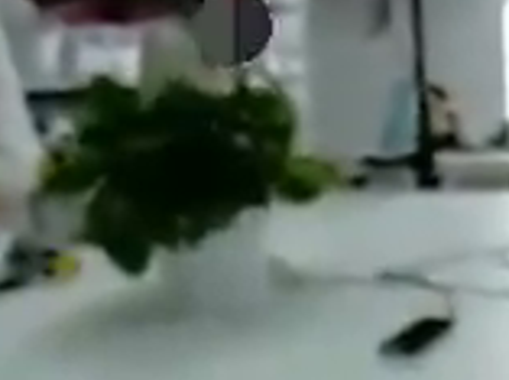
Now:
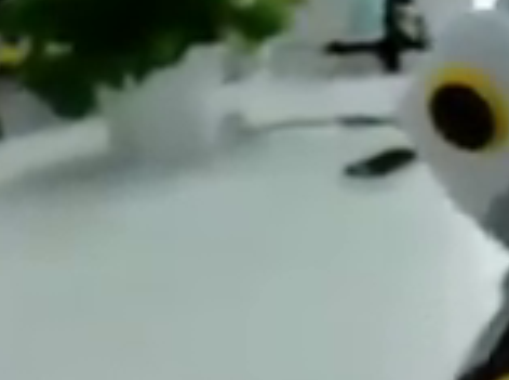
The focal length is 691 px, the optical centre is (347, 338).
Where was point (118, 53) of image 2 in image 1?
[172, 214]
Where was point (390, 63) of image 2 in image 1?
[424, 172]
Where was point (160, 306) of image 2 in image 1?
out of view
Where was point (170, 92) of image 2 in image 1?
[222, 253]
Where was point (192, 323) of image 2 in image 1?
out of view
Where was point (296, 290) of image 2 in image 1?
out of view
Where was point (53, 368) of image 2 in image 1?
out of view
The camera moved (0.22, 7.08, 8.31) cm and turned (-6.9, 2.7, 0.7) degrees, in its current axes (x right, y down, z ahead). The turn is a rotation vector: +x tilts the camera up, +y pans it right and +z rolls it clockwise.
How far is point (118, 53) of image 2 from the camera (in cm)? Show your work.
Match in image 1: (172, 214)
Lens distortion: too large to triangulate
Depth ~ 64.3 cm
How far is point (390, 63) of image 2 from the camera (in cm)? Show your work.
Match in image 1: (424, 172)
Lens distortion: too large to triangulate
Depth ~ 212.7 cm
